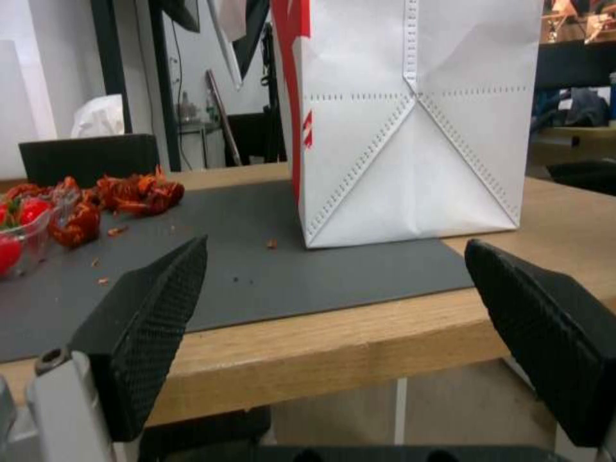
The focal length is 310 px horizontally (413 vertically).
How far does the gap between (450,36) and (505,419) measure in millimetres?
1227

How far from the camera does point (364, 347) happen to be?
0.557 ft

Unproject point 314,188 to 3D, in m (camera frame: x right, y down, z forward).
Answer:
(0.006, -0.027, 0.264)

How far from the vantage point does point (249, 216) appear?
0.385 m

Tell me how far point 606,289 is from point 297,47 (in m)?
0.247

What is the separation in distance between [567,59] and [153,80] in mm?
1530

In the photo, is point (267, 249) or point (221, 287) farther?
point (267, 249)

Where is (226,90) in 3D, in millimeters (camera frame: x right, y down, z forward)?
(-701, -922, 2701)

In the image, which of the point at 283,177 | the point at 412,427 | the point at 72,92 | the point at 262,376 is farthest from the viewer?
the point at 412,427

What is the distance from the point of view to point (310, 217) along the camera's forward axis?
269 millimetres

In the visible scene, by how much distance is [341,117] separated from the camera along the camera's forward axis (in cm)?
25.4

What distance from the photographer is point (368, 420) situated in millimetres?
1152

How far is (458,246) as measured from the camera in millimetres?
267

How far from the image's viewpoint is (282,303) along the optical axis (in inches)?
8.19

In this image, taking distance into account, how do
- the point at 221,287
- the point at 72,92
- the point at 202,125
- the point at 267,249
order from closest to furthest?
the point at 221,287
the point at 267,249
the point at 72,92
the point at 202,125

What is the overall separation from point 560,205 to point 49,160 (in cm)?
86.2

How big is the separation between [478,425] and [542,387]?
1.253m

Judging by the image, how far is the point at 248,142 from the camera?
2.756m

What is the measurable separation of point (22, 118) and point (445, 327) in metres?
0.886

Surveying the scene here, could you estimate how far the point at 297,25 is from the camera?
24.4cm

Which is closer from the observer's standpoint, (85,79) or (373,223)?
(373,223)

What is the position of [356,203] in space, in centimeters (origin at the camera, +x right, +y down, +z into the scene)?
(4.3, -1.8, 27.1)
